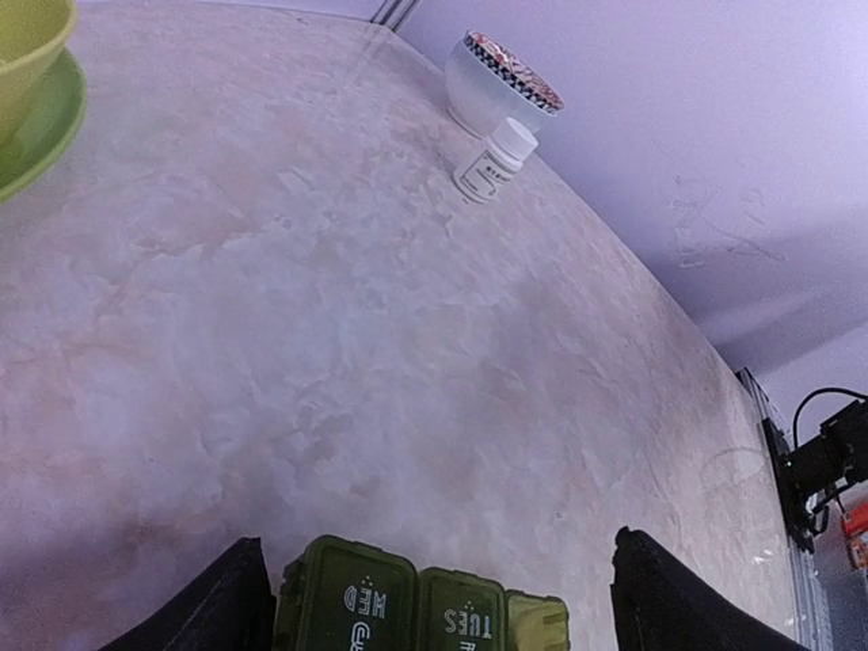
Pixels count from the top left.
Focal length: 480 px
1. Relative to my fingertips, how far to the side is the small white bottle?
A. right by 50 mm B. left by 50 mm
A
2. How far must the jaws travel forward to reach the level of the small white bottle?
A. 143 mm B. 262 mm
B
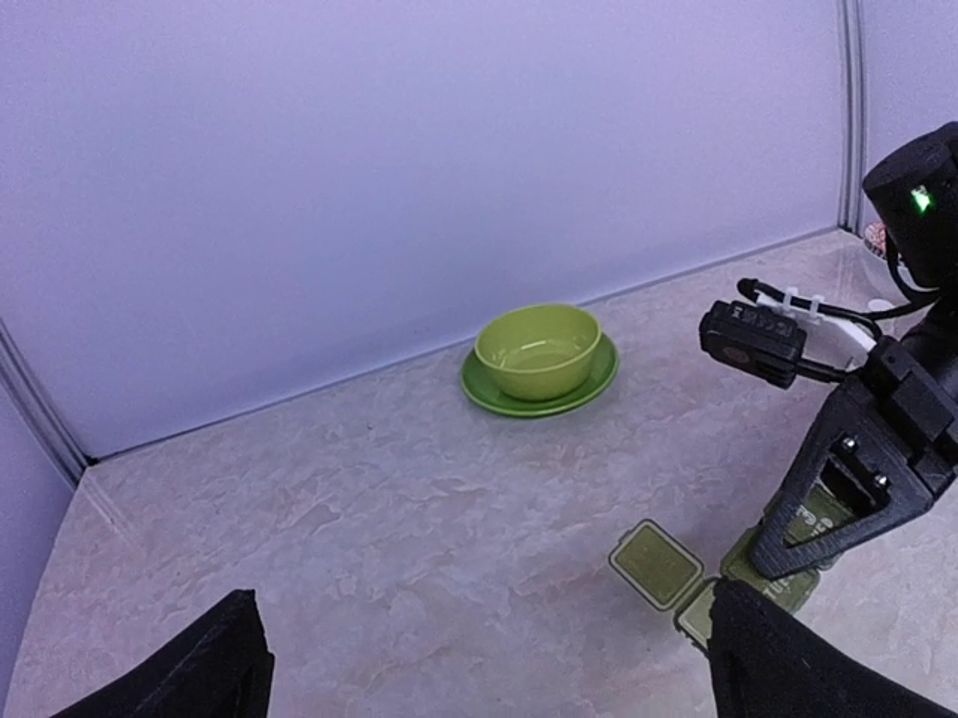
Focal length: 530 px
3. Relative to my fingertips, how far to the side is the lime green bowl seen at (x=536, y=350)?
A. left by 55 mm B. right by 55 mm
B
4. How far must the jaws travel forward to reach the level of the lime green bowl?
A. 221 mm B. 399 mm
B
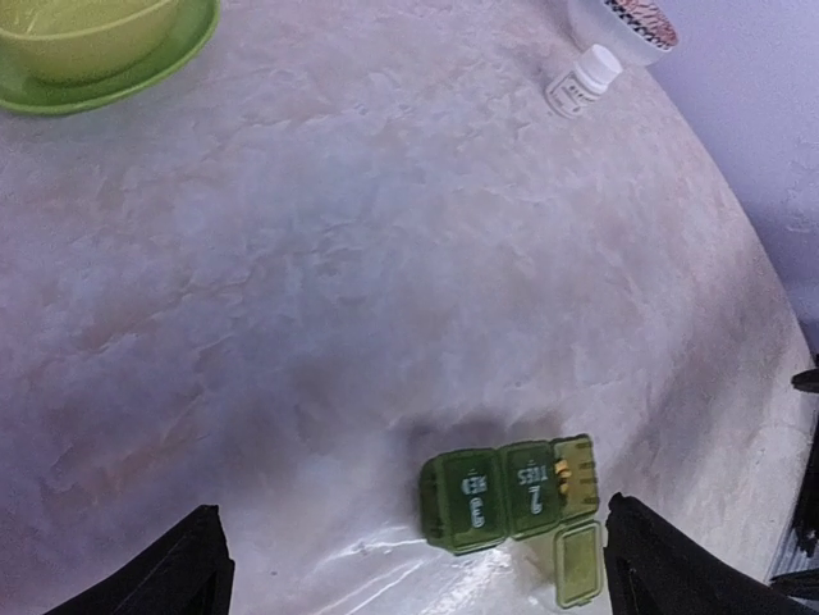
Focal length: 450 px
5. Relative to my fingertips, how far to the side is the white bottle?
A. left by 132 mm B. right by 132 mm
B
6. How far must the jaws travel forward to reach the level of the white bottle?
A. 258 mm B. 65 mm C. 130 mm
A
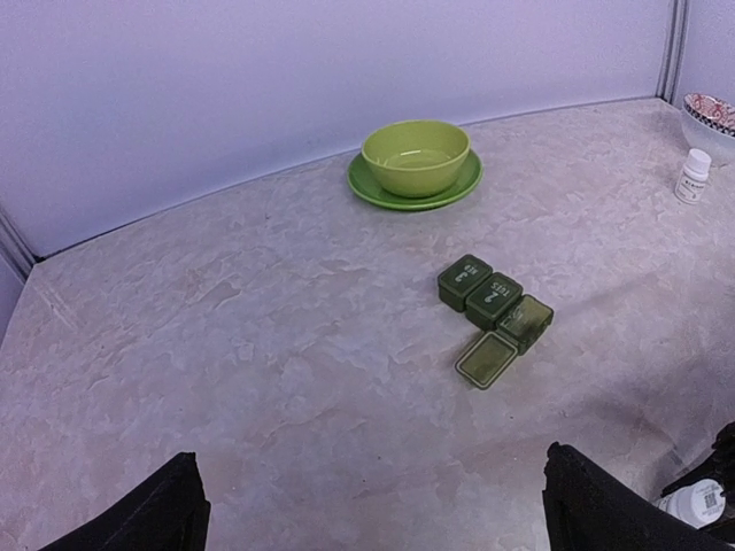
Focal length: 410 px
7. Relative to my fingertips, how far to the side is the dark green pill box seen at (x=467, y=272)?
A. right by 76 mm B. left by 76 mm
A
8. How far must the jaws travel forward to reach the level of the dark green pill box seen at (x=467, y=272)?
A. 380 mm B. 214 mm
B
